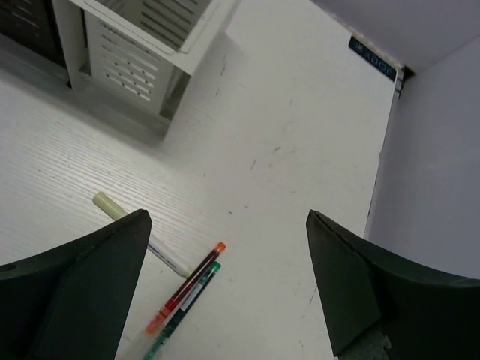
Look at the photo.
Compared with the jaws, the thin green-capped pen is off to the left.
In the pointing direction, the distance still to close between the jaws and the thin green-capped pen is 25 mm.
